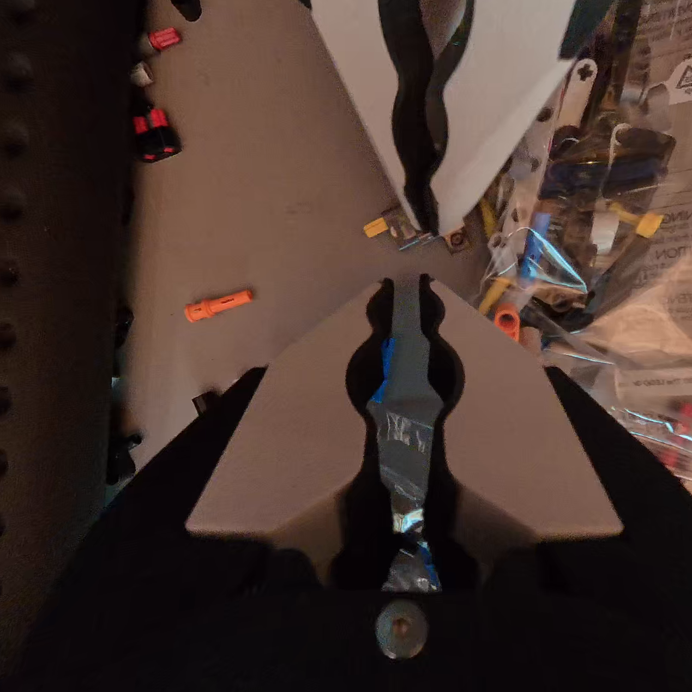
Tell me how far into the scene the spot at (575,40) sits, measured from the camera. Answer in m. A rough figure will do. -> 0.07 m
How far off is the spot at (198,644) from whoever took this picture (m)? A rough figure will do. -> 0.05 m
am i right that the spot at (682,307) is further from camera than the spot at (322,20) -> Yes
Report the depth value at the spot at (690,335). Answer in m. A rough figure will do. -> 0.12 m
Can you tell how far the spot at (120,447) is from the camera (m)? A rough figure will do. -> 0.18 m
How far is the spot at (16,615) from where the picture was taken (m)? A rough figure will do. -> 0.17 m
